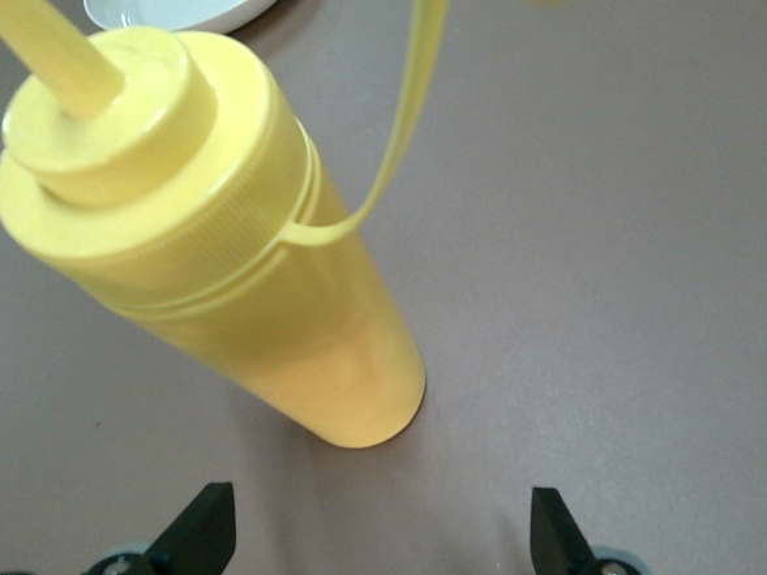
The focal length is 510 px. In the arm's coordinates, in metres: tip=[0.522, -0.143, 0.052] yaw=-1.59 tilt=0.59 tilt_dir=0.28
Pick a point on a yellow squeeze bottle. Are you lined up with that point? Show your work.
Yellow squeeze bottle: pixel (163, 176)
Spot straight below the gripper: (420, 511)
Error right in the image ≈ -0.012 m
Error up in the image ≈ 0.044 m
Image right, in the arm's axes = (cos(yaw), sin(yaw)) = (cos(-1.59), sin(-1.59)) = (-0.019, -1.000)
Image up, in the arm's axes = (-sin(yaw), cos(yaw)) = (1.000, -0.019)
Move = error right · image right + error up · image up = -0.012 · (-0.019, -1.000) + 0.044 · (1.000, -0.019) = (0.044, 0.011) m
New position = tip + move = (0.522, -0.143) + (0.044, 0.011) = (0.566, -0.132) m
Length of the move = √(0.044² + 0.011²) = 0.045 m
Lined up (within 0.02 m)? 0.045 ≥ 0.02, so no
